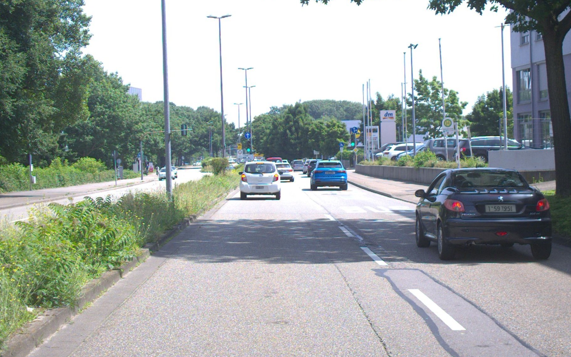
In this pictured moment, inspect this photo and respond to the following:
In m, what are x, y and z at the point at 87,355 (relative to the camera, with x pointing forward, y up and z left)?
(8.45, -1.37, 1.54)

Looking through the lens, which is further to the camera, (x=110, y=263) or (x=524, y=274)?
(x=524, y=274)

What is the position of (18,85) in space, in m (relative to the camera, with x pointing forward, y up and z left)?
(52.03, 4.47, 12.84)

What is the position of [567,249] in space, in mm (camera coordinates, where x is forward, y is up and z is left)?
(18245, -1187, -4753)

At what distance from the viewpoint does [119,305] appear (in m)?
11.4

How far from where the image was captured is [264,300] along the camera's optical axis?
11712 mm

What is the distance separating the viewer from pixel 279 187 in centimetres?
4204

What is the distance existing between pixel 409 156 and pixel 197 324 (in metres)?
66.3

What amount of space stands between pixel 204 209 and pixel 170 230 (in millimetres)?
8370

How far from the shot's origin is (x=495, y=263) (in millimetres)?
15762

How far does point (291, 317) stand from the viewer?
10452 millimetres

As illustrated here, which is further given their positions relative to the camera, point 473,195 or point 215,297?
point 473,195

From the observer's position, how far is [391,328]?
9.82 metres

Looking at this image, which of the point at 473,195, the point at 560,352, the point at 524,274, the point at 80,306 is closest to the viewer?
the point at 560,352

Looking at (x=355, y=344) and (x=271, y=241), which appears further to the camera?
(x=271, y=241)

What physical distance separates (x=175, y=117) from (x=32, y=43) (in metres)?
27.0

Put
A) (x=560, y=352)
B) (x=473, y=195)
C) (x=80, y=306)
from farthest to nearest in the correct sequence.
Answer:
(x=473, y=195) → (x=80, y=306) → (x=560, y=352)

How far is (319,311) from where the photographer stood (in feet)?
35.7

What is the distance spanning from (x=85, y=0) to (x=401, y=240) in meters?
43.0

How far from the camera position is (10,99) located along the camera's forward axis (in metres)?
52.0

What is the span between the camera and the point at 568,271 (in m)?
14.7

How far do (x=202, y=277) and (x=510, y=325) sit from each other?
200 inches

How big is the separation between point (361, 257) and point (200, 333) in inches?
302
